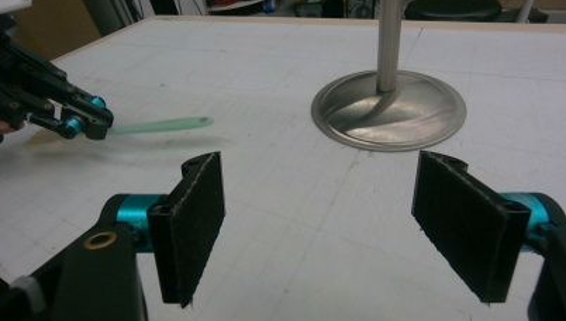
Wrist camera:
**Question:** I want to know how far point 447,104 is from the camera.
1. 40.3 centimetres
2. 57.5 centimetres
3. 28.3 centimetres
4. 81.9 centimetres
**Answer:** 3.

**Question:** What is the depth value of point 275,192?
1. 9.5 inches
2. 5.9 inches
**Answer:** 1.

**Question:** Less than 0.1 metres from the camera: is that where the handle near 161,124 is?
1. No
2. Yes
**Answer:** 1.

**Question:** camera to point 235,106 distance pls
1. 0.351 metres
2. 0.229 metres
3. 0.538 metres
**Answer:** 1.

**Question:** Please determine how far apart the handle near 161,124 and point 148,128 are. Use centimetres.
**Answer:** 1.4 centimetres.

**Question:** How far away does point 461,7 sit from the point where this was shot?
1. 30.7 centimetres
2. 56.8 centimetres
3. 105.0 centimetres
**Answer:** 3.

